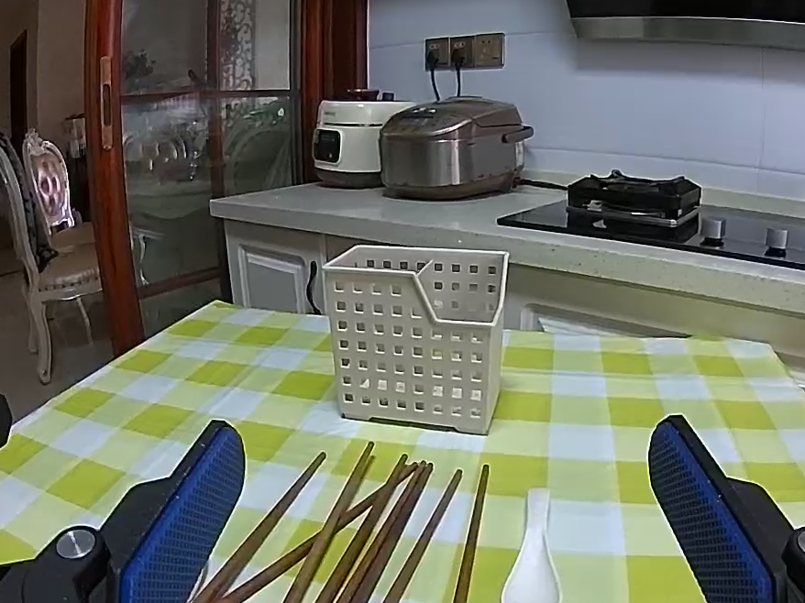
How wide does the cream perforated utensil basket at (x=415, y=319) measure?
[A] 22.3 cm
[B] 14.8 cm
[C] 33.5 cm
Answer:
B
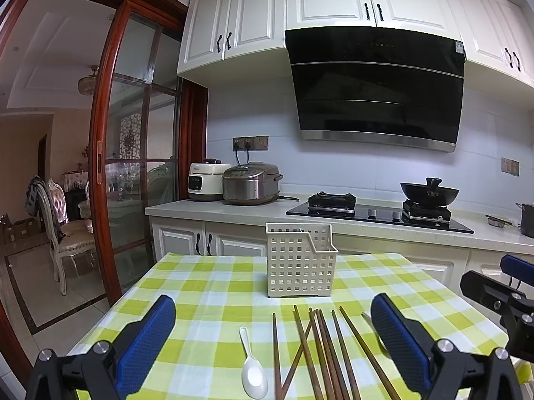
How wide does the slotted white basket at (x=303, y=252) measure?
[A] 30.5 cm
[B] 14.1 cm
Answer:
B
